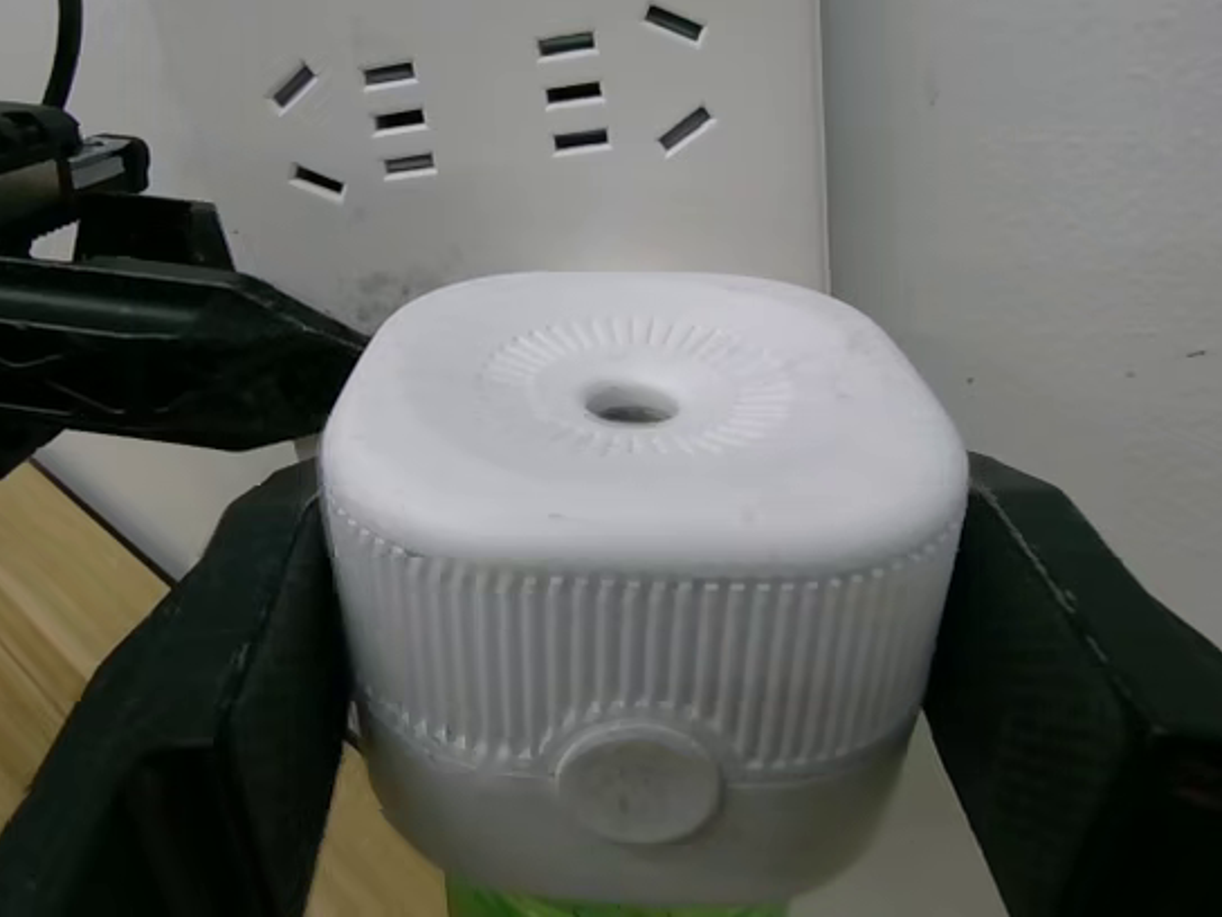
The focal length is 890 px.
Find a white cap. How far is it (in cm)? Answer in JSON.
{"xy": [645, 511], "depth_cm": 6.5}
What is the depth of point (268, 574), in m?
0.07
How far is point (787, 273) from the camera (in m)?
0.12
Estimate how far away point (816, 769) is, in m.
0.07
